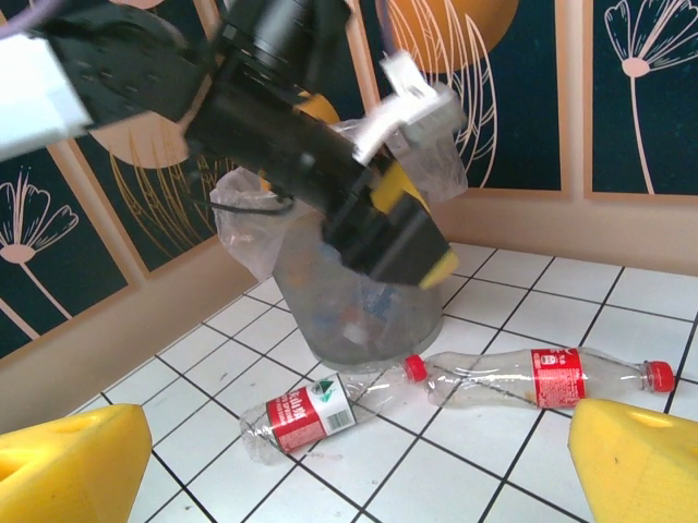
To drag the grey bin at (360,324) across to the bottle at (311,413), does it go up or down in the image?
Down.
width of the bottle more than 1.1 inches?
Yes.
